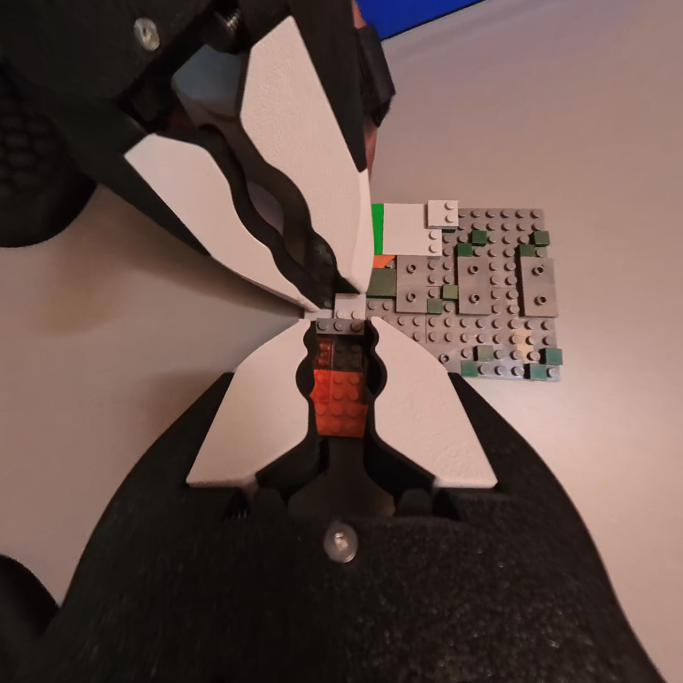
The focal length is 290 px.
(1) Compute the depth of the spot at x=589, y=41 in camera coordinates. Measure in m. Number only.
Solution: 0.186
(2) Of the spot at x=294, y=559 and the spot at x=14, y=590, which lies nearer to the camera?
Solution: spot at x=294, y=559
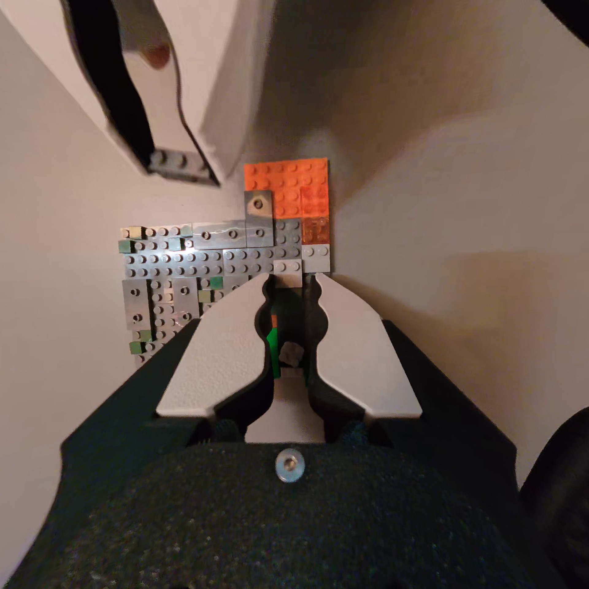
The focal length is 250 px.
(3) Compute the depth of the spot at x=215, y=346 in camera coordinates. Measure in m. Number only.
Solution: 0.081
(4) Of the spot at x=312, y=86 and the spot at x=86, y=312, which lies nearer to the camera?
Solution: spot at x=312, y=86
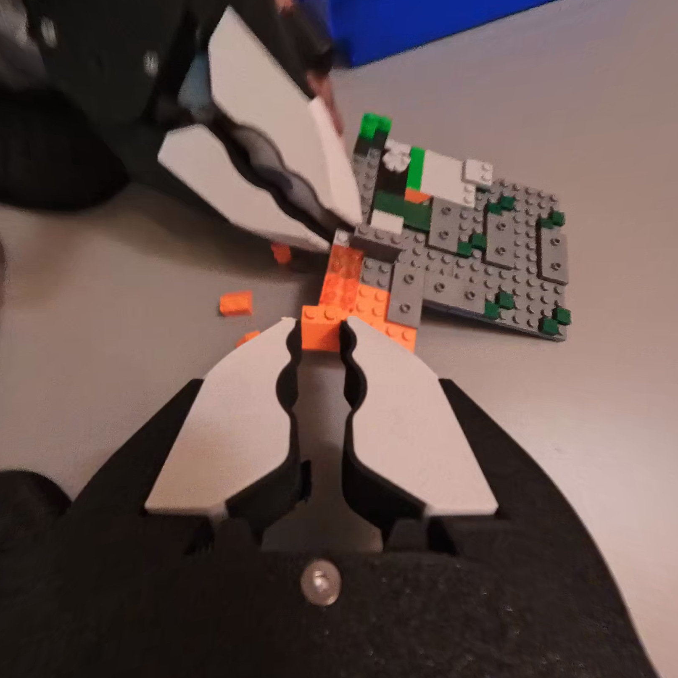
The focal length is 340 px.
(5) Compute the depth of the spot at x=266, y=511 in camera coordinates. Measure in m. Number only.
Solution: 0.070
